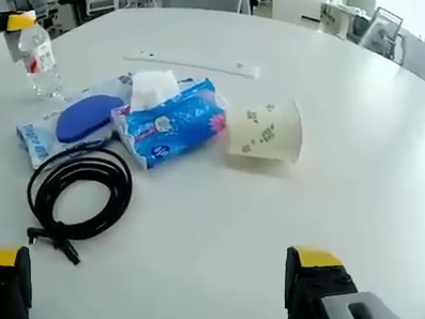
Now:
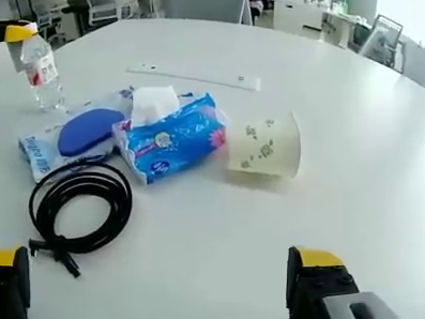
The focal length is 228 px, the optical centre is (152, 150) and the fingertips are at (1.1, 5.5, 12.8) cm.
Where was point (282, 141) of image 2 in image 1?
[282, 126]
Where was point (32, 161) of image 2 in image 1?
[30, 148]
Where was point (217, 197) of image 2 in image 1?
[218, 182]
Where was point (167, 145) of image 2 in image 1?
[167, 129]
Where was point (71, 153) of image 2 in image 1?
[69, 139]
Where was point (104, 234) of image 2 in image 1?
[103, 220]
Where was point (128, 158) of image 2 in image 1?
[128, 143]
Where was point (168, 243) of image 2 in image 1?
[169, 228]
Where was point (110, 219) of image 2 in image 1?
[110, 205]
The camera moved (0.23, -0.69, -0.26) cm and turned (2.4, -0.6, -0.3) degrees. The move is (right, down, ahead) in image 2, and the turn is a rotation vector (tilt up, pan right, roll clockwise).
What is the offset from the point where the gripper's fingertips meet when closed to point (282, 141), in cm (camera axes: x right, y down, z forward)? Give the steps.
Same point in image 1: (282, 126)
Lens distortion: too large to triangulate
Depth by eye ≈ 21.2 cm
Right of the camera ≈ 13.6 cm
Down from the camera ≈ -0.9 cm
From the fingertips = (right, down, depth) - fingertips = (13.6, -0.9, 21.2) - (1.1, 5.5, 12.8) = (12.5, -6.4, 8.4) cm
Between the fingers? no
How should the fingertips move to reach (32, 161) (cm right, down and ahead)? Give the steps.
Same point in image 1: (30, 148)
Lens distortion: too large to triangulate
Depth by eye ≈ 29.0 cm
Right of the camera ≈ -16.9 cm
Down from the camera ≈ 1.5 cm
From the fingertips = (right, down, depth) - fingertips = (-16.9, 1.5, 29.0) - (1.1, 5.5, 12.8) = (-18.0, -4.0, 16.2) cm
Between the fingers? no
